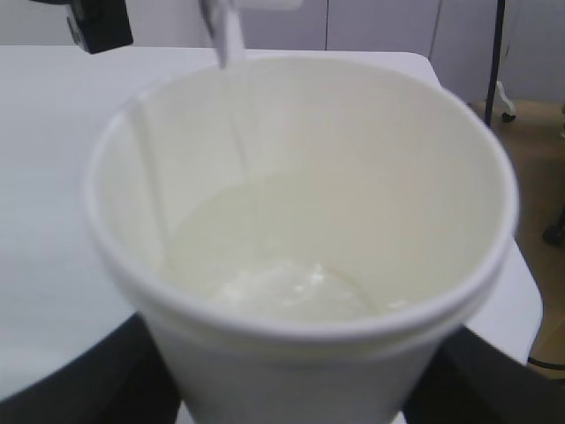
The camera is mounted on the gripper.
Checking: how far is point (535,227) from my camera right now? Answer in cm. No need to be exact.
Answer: Estimated at 114 cm.
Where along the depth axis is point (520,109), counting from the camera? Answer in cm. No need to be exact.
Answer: Depth: 167 cm.
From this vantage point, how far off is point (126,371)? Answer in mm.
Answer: It's roughly 69 mm from the lens.
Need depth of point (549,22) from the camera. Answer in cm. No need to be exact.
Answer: Looks like 147 cm.
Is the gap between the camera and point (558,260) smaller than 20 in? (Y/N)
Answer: N
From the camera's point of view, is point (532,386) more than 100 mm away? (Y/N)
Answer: N
